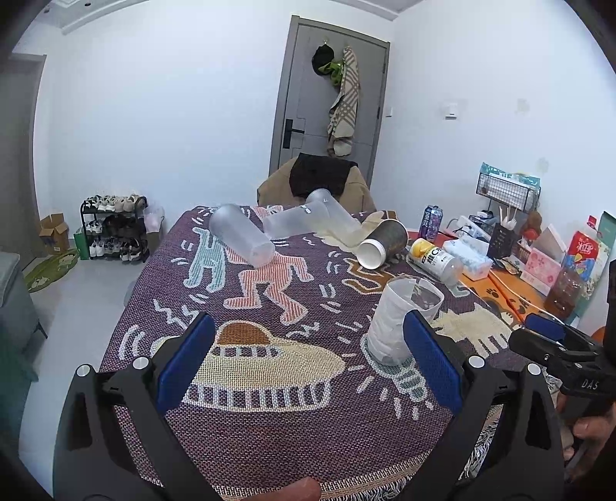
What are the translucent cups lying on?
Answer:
They are on a dark purple woven cloth with figures and other patterns on it.
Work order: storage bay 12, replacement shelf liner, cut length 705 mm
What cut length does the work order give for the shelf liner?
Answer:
705 mm
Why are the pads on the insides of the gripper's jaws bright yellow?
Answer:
The pads on the gripper's jaws are actually blue, not yellow.
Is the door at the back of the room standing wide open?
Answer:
No, the door at the back is closed.
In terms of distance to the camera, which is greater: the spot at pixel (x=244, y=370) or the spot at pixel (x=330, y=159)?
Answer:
spot at pixel (x=330, y=159)
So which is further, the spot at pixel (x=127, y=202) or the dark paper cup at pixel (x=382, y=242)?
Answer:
spot at pixel (x=127, y=202)
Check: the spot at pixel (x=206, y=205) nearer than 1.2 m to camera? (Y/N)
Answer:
N
